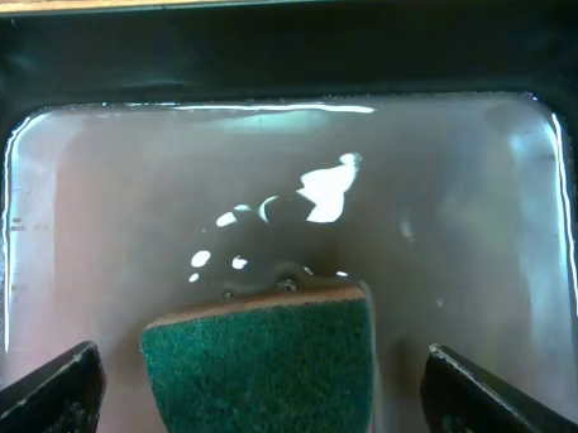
how far away is point (464, 370) from point (49, 374)
1: 53.5 cm
2: 28.1 cm
3: 14.8 cm
4: 7.8 cm
4
how far away is point (328, 318) from point (418, 274)
1: 2.4 cm
2: 3.8 cm
3: 6.1 cm
4: 9.9 cm
2
how far away is point (65, 322) from point (67, 25)
1: 16.4 cm
2: 8.3 cm
3: 32.6 cm
2
Which sits in front relative to the camera, point (418, 274) or point (328, 318)?
1: point (418, 274)
2: point (328, 318)
2
